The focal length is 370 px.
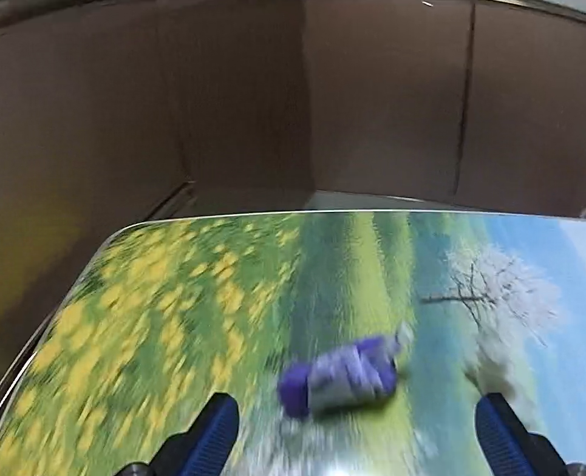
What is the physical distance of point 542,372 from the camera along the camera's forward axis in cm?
18.9

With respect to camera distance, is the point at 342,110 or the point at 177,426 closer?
the point at 177,426

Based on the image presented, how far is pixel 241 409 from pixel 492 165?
101.8 centimetres

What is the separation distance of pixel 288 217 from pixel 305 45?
0.791 meters

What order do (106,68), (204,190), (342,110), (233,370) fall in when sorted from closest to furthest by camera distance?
(233,370) < (106,68) < (204,190) < (342,110)

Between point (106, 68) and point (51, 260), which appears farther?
point (106, 68)

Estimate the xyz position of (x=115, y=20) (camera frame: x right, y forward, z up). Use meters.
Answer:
(-0.229, 0.367, 0.273)

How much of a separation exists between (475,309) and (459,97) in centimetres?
84.5

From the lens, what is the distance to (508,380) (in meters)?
0.190

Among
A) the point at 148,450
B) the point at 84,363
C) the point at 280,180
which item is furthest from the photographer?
the point at 280,180

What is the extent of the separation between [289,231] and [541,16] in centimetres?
90.4

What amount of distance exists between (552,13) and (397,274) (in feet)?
3.016

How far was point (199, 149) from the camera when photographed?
1.981 feet

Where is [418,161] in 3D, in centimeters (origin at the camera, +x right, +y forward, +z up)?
(36.1, 104.3, 23.3)

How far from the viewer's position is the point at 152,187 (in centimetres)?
50.5

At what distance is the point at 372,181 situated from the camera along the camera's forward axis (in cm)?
113.4

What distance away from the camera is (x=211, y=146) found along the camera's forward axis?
0.635 meters

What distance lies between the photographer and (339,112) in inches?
41.16

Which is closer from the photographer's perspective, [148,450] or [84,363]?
[148,450]

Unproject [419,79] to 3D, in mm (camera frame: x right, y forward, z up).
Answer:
(320, 911, 442)

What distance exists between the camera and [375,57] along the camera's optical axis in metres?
0.921

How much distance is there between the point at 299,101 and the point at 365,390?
93.3 cm

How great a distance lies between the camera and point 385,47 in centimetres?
89.5
